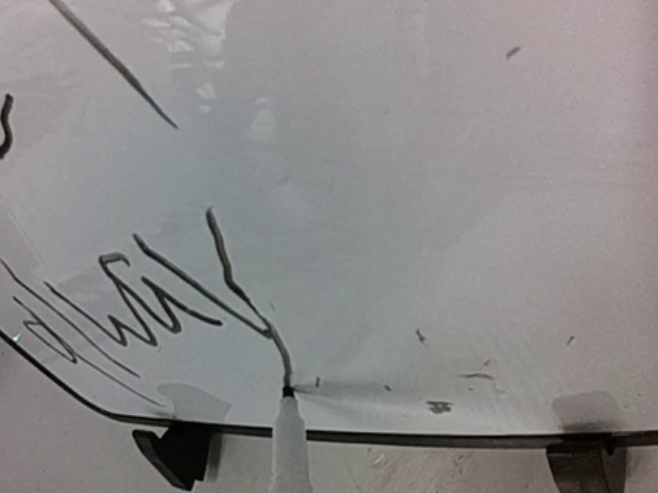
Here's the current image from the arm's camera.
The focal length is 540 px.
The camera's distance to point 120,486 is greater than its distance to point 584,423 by 13 centimetres.
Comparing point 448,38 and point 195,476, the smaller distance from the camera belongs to point 448,38.
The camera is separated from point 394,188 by 8 centimetres.
